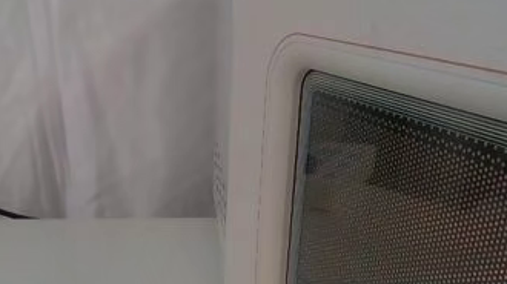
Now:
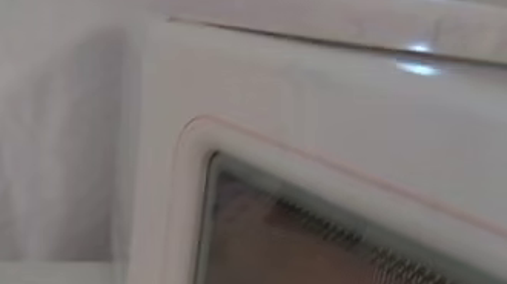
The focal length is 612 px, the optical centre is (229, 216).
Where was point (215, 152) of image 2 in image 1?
[308, 71]
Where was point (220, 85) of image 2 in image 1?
out of view
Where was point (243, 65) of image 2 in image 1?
out of view
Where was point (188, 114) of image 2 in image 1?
[279, 36]
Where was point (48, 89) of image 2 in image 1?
[146, 50]
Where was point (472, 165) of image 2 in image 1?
out of view
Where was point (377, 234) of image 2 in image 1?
[482, 127]
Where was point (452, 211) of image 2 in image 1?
out of view
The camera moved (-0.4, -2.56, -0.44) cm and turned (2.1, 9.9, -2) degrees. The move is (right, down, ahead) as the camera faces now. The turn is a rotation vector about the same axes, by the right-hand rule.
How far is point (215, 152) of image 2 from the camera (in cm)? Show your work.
Same point in image 1: (308, 71)
Lens distortion: small
Corrected for the turn = (308, 71) rotated by (-2.1, -9.9, 2) degrees = (206, 97)
Shift in y = 97 - 152 = -55 px
Pixels from centre = 97 - 216 = -119 px
Depth = (focal length · move down - pixels from centre · move ahead) / shift = (612 · (-2.56) - (-119) · (-0.44)) / (-55) = (-1566.72 - 52.36) / (-55) = -1619.08 / (-55) = 29.4 cm
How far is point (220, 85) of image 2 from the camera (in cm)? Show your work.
Same point in image 1: out of view, so can't triangulate
Depth by eye ≈ 27.7 cm
